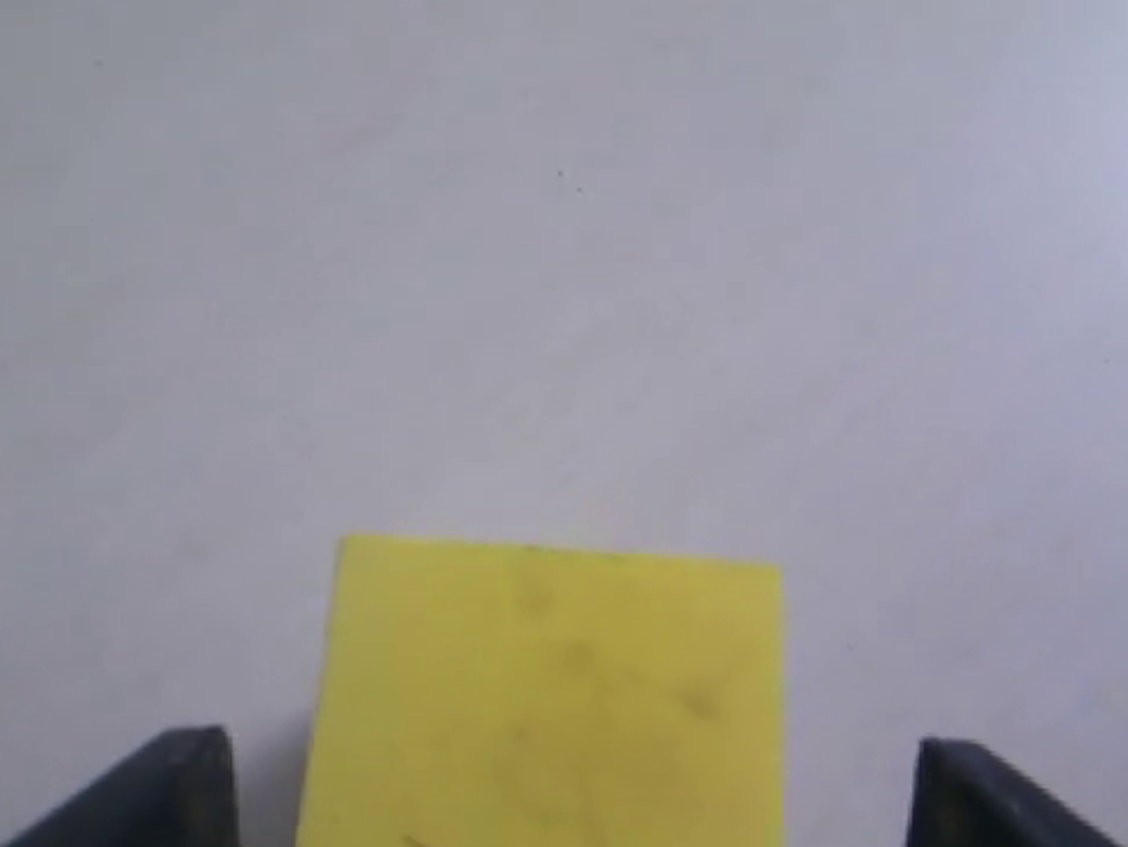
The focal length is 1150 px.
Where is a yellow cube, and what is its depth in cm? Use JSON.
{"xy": [542, 843], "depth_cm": 14.0}
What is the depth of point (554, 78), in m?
0.34
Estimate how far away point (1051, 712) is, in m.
0.29
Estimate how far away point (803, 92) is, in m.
0.34
